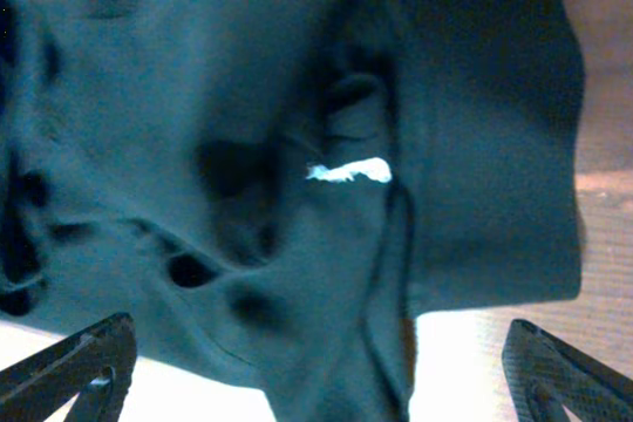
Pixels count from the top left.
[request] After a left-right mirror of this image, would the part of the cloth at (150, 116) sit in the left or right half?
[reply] Right
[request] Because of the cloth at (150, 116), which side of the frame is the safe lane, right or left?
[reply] Right
